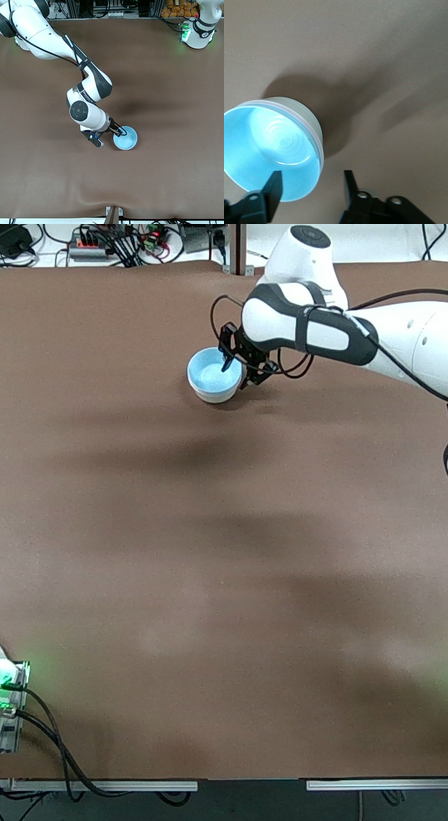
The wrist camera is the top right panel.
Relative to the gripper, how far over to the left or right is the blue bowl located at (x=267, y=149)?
It comes to 6 centimetres to the left.
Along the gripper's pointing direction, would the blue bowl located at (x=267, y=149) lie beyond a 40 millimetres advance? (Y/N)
Y
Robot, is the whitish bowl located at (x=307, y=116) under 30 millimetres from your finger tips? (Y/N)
N
